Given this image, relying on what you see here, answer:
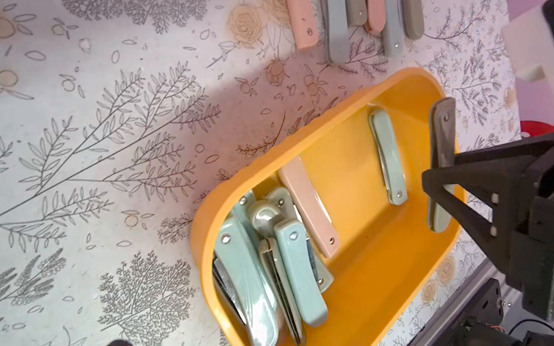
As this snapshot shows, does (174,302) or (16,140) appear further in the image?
(174,302)

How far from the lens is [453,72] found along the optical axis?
38.7 cm

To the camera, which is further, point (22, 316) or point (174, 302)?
point (174, 302)

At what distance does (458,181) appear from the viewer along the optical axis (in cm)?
20.7

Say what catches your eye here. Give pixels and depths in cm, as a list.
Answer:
- grey-green folded fruit knife (441, 132): 22.5 cm

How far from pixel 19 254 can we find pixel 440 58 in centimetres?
41.2

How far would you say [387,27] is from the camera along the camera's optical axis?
31.8cm

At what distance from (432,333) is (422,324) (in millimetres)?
24

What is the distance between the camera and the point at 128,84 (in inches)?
8.62

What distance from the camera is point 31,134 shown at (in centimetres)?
19.8

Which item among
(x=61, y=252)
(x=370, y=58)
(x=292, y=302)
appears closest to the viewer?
(x=61, y=252)

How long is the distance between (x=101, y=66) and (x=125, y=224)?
9.3 centimetres

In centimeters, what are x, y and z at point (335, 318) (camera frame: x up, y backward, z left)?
(-11.7, -28.6, -5.1)

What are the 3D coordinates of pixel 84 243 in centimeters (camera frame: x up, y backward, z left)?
(-3.9, -21.6, 11.5)

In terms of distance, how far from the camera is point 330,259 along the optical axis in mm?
309

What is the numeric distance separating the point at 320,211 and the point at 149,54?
0.17 m

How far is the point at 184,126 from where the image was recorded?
23.8 centimetres

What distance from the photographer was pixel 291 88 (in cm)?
27.8
